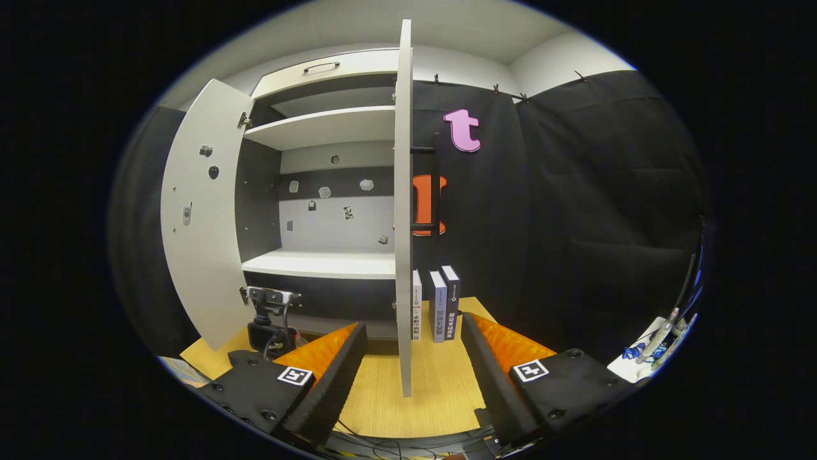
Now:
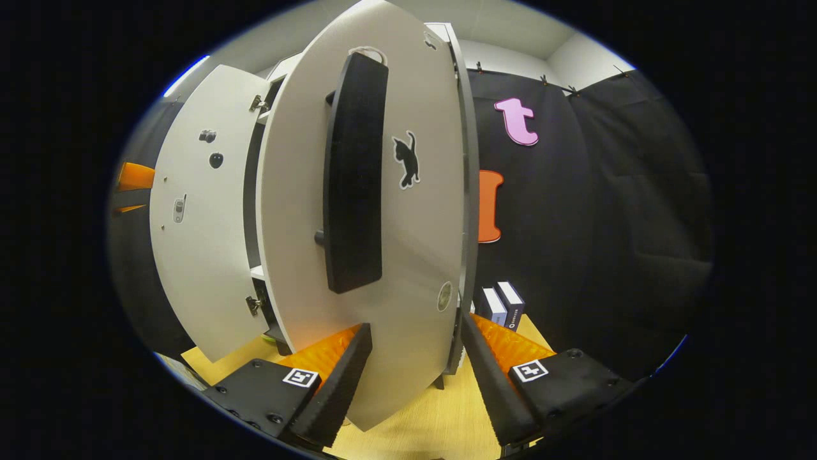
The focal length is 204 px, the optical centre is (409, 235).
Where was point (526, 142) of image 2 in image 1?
[469, 149]
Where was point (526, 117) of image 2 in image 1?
[471, 127]
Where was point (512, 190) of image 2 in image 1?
[454, 190]
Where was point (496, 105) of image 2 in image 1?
[445, 116]
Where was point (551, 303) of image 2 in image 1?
[497, 286]
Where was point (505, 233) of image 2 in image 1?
[448, 227]
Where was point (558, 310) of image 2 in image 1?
[505, 292]
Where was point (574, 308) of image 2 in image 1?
[520, 290]
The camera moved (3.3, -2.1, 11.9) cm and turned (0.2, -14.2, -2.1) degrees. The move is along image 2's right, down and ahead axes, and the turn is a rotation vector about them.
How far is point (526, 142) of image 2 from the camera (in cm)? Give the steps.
Same point in image 1: (469, 149)
Lens distortion: too large to triangulate
Depth by eye: about 62.3 cm
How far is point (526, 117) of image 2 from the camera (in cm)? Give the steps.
Same point in image 1: (471, 127)
Lens distortion: too large to triangulate
Depth by eye: about 61.3 cm
